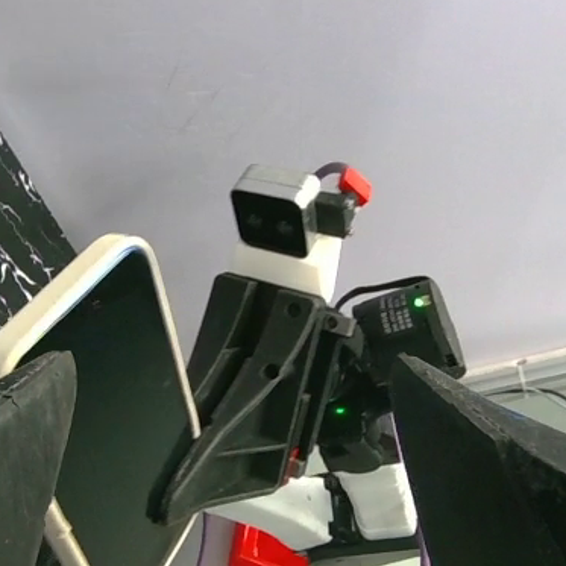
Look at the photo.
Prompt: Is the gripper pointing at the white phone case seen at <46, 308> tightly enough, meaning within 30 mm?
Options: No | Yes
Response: No

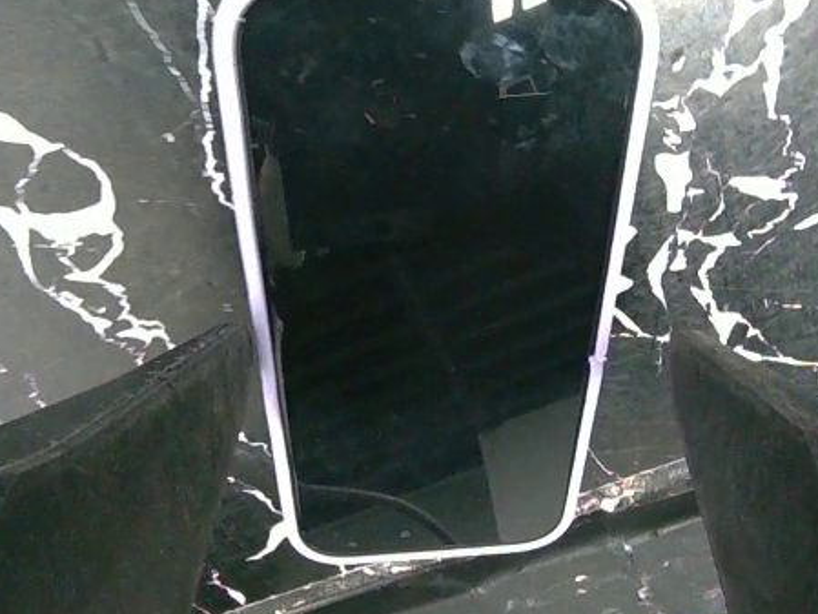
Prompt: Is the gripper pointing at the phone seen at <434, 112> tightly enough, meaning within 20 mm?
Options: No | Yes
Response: No

